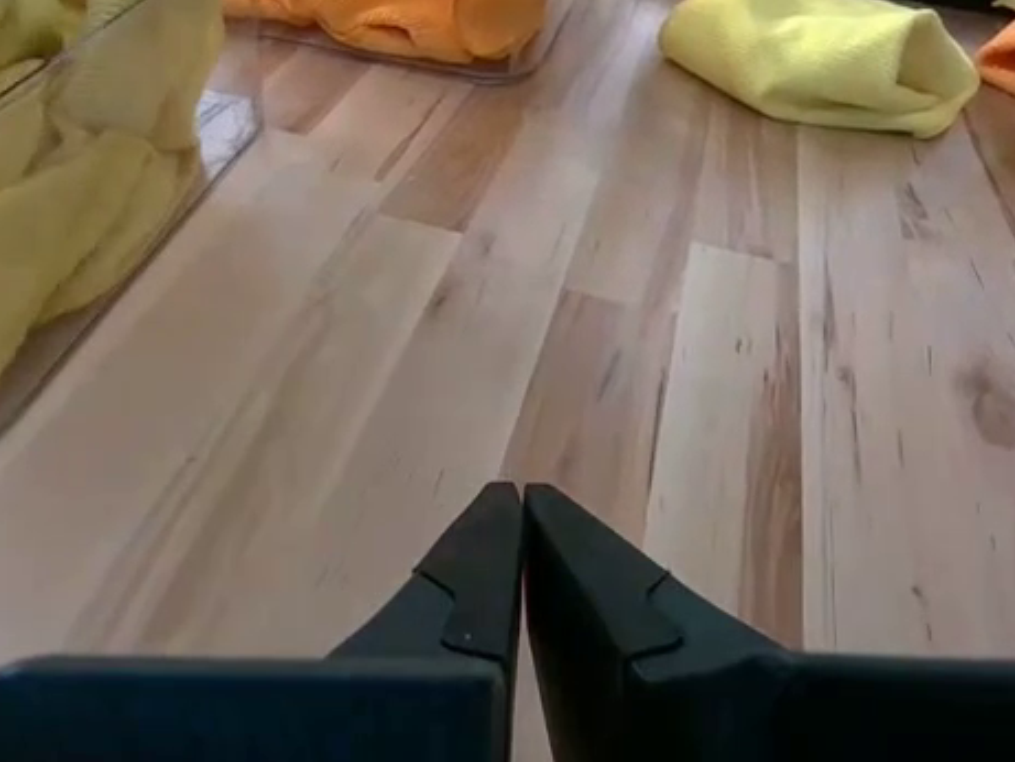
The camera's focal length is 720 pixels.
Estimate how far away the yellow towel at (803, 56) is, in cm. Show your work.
Actual size: about 15.8 cm
Opposite edges: (662, 41), (975, 75)
Size in the image = sqrt((975 - 662)^2 + (75 - 41)^2) = 315 px
Depth = focal length * actual size / size in the image = 720 * 15.8 / 315 = 36.1 cm
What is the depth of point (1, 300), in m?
0.21
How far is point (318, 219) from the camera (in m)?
0.28
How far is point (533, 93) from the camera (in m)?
0.37
